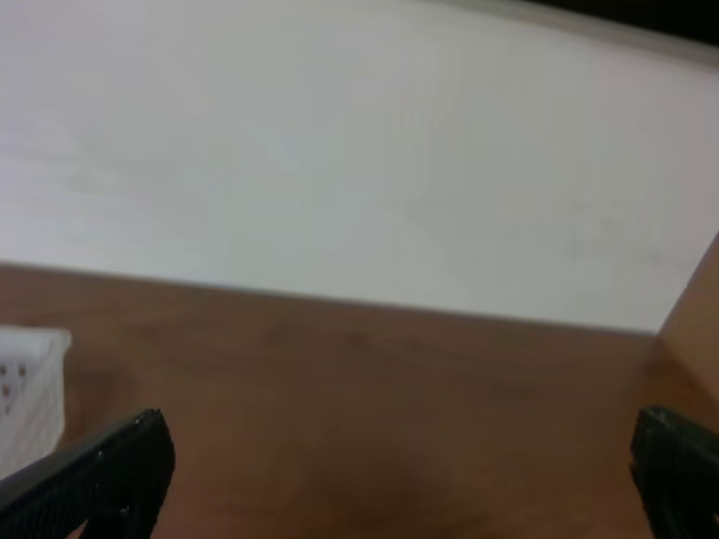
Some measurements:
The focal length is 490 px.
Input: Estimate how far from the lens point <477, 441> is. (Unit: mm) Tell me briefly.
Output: Measured from the camera, point <477, 441> is 469 millimetres away.
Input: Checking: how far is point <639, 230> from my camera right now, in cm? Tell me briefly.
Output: In this image, the depth of point <639, 230> is roughly 62.1 centimetres.
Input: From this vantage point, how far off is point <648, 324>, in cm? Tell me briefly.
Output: The camera sees point <648, 324> at a depth of 69.7 centimetres.
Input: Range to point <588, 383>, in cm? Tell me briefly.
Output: The distance from the camera to point <588, 383> is 57.5 centimetres.
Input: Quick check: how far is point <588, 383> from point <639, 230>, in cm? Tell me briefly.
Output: The segment joining point <588, 383> and point <639, 230> has a length of 21.5 centimetres.
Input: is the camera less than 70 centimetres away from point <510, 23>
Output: yes
